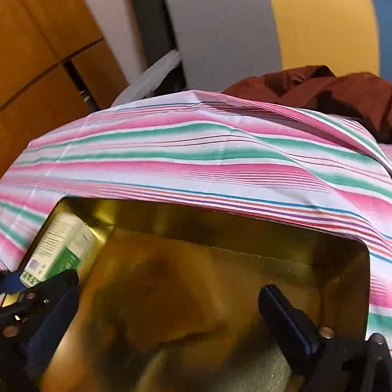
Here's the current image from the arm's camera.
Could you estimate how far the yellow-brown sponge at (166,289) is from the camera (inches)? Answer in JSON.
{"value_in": 6.4}
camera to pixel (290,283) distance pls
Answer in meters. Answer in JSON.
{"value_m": 0.142}
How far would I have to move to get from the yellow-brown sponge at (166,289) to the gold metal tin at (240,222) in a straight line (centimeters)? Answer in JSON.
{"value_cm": 8.2}
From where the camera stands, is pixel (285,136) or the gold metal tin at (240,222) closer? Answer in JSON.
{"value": "gold metal tin at (240,222)"}
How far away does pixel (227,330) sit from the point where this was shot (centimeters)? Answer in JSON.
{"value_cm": 13.2}
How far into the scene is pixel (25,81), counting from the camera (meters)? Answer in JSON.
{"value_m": 0.561}
